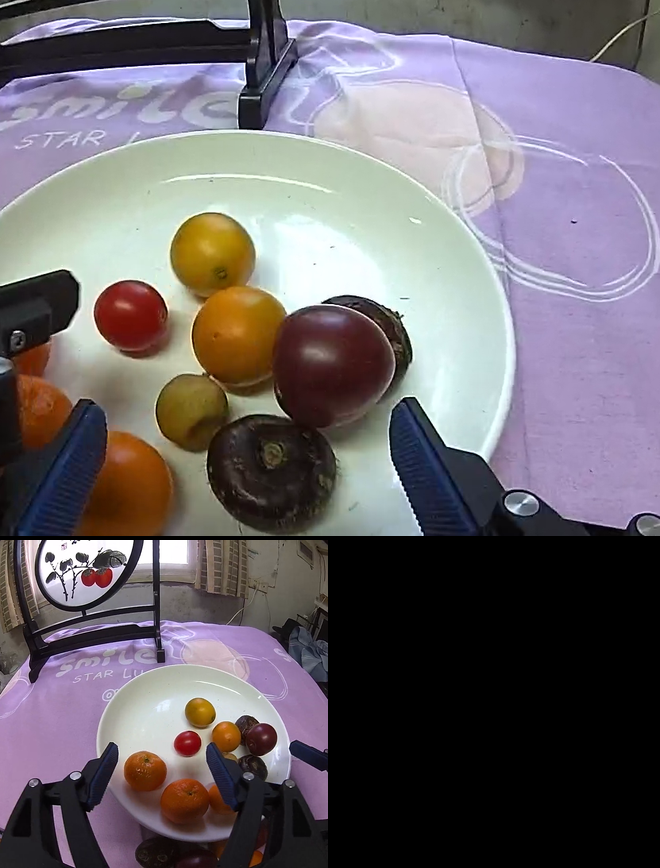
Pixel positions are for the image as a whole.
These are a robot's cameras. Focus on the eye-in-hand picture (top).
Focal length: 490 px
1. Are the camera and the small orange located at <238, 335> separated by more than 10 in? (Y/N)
N
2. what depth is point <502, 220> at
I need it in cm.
It's roughly 26.6 cm from the lens.
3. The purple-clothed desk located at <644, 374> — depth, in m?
Somewhere near 0.194 m.
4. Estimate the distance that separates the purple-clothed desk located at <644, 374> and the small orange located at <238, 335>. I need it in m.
roughly 0.187 m
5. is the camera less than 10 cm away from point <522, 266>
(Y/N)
N
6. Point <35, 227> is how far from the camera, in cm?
Estimated at 22.7 cm.
